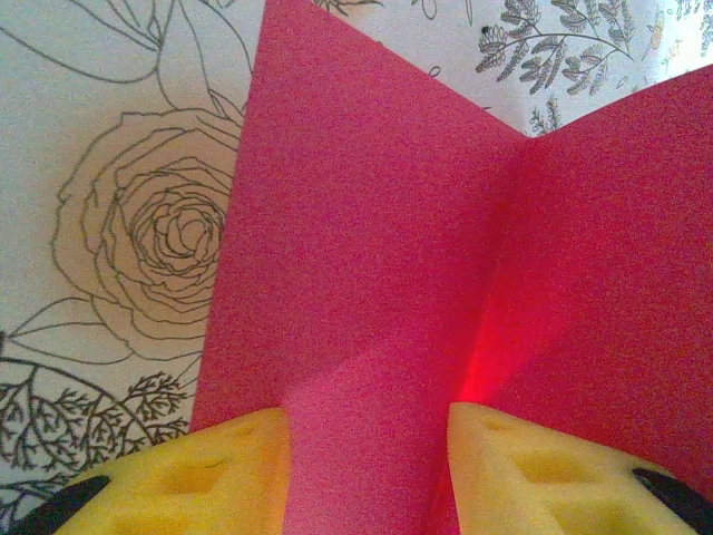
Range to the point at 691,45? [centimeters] 22.3
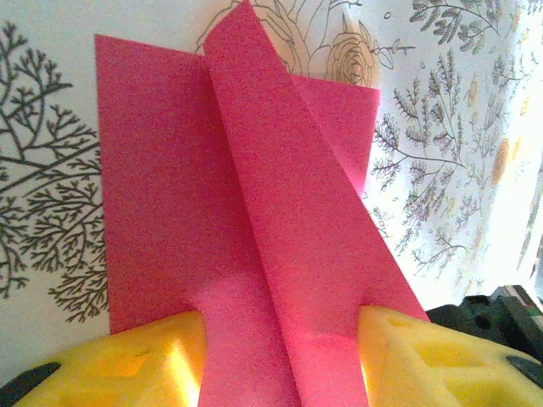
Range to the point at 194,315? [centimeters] 8.7
